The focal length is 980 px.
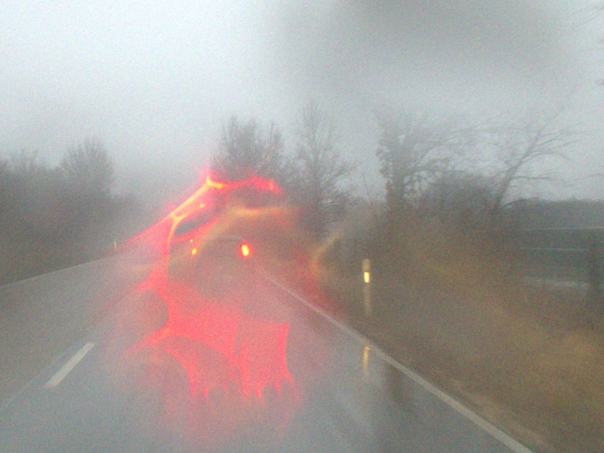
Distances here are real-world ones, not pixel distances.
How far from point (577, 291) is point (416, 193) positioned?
11.5 meters

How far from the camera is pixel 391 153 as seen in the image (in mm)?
28908

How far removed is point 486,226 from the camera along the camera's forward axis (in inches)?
953

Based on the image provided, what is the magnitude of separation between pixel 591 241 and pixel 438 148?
10614 millimetres

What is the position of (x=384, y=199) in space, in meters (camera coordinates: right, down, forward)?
(2.40, -0.74, 28.96)

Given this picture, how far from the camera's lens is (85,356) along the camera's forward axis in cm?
1192

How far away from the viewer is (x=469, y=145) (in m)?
29.4

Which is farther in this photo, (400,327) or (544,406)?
(400,327)

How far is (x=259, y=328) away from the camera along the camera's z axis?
69.0ft

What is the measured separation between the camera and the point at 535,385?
32.7 feet

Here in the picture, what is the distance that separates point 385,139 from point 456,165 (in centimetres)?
220

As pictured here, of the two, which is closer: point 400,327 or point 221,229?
point 400,327

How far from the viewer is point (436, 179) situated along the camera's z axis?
1126 inches

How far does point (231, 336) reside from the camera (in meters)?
21.1

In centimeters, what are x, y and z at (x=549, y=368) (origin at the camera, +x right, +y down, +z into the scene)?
(275, 151, 1118)

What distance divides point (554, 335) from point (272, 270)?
6230 millimetres

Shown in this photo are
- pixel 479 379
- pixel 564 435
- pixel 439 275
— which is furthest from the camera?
pixel 439 275

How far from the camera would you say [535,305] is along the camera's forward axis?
2010 cm

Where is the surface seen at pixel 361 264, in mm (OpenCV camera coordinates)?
(1108, 674, 18557)

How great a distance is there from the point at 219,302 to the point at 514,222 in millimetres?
7027

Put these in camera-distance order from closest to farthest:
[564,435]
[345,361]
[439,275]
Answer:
1. [564,435]
2. [345,361]
3. [439,275]

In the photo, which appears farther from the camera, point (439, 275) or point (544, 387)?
point (439, 275)

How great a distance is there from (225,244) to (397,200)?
8.95 metres
